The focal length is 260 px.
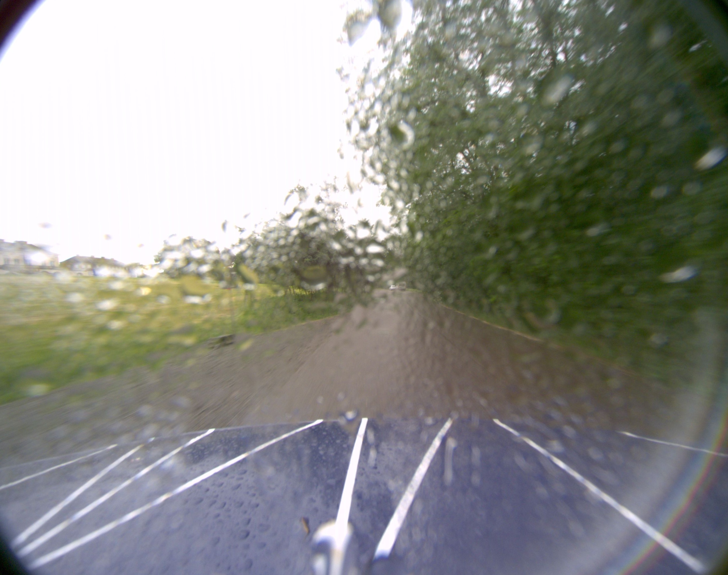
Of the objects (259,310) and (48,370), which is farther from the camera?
(259,310)

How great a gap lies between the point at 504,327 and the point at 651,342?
570 centimetres

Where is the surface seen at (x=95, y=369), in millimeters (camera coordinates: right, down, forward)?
(-6005, 1750, 5691)

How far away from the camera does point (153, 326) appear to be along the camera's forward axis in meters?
10.8

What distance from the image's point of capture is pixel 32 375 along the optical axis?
5140 mm

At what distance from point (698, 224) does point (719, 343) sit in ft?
4.85

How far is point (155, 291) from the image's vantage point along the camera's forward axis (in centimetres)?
2575

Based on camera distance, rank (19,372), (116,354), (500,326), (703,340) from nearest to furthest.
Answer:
(703,340)
(19,372)
(116,354)
(500,326)

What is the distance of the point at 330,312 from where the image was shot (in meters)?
17.1

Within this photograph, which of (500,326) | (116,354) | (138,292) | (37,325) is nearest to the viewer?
(116,354)

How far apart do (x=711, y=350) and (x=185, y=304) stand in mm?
21953

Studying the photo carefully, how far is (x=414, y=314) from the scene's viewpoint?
14910mm

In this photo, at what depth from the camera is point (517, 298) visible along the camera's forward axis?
24.0 feet

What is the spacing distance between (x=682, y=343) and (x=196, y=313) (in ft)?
56.8

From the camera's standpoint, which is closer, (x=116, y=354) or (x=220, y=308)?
(x=116, y=354)

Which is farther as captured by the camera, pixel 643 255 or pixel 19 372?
pixel 19 372

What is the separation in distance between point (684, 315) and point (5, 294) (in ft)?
107

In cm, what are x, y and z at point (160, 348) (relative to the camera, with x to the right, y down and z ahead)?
(-586, 165, 731)

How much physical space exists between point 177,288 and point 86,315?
20100 millimetres

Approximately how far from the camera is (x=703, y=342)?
307cm

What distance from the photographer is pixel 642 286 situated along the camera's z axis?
391 centimetres

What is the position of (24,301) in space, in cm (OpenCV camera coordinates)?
(-2036, 67, 1526)

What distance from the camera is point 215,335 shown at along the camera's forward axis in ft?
30.8
